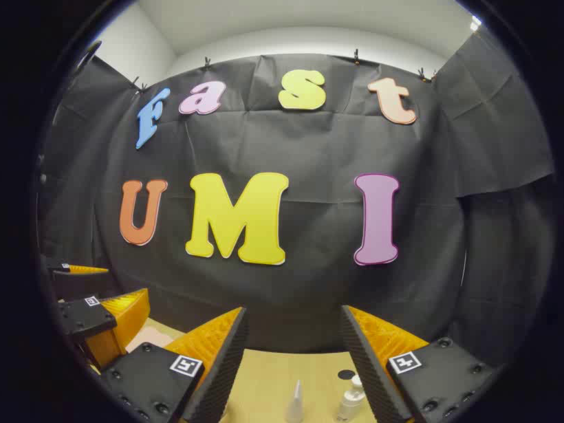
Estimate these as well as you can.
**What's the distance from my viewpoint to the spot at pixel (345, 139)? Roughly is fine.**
Somewhere near 30 in.

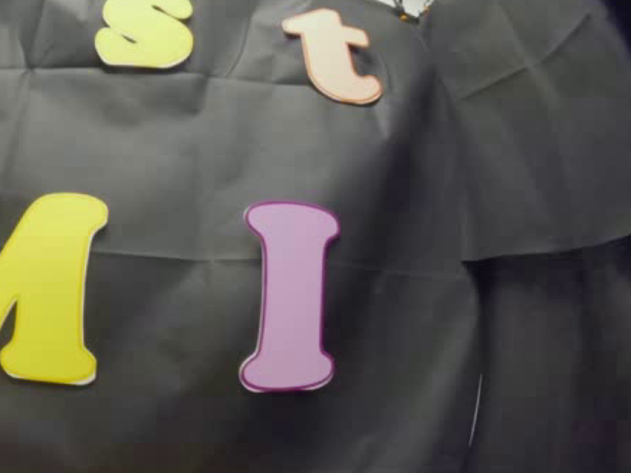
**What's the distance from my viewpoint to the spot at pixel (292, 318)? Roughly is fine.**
Somewhere near 29 in.

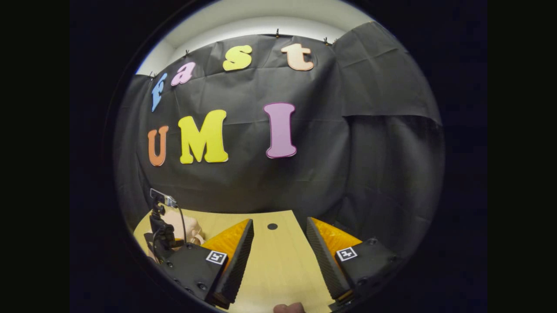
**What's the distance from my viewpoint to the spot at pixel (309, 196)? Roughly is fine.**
Somewhere near 34 in.

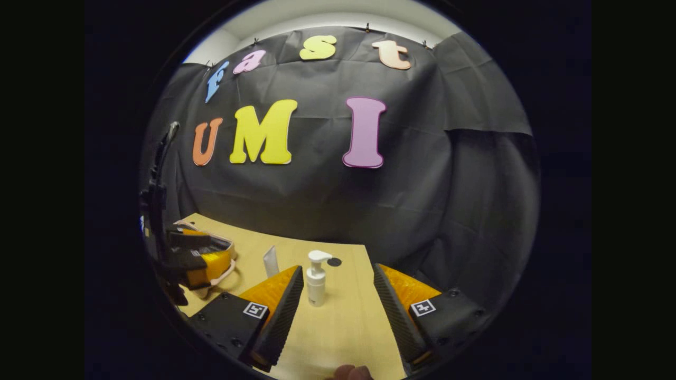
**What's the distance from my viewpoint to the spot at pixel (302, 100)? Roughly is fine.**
Somewhere near 24 in.

